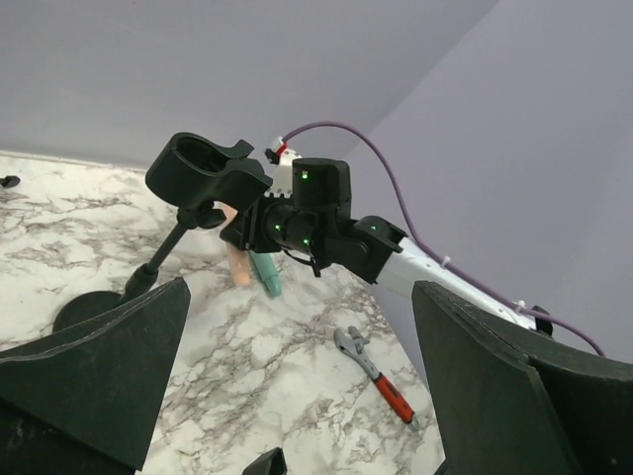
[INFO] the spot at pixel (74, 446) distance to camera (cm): 8.0
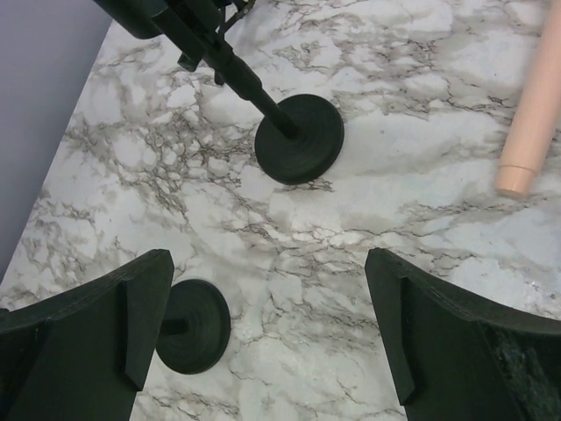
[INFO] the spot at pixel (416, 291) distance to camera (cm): 9.5
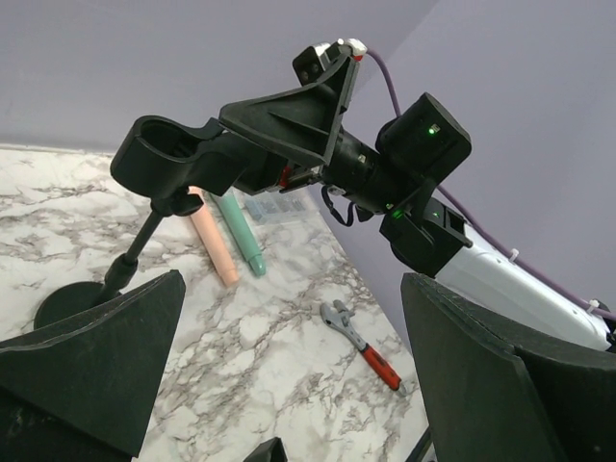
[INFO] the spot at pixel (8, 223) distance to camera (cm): 47.2
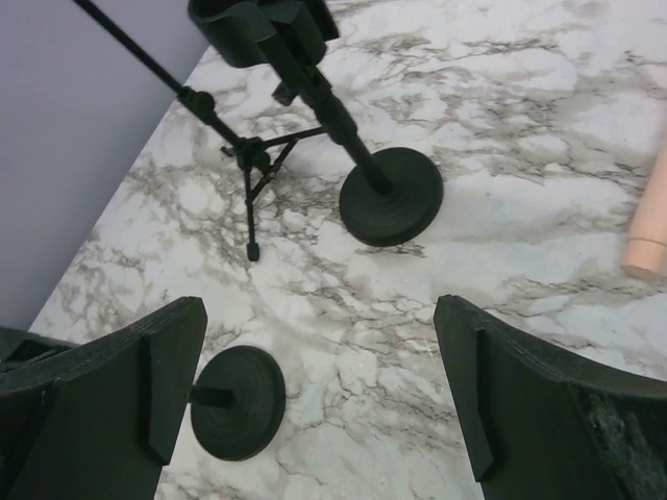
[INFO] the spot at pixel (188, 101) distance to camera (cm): 38.9
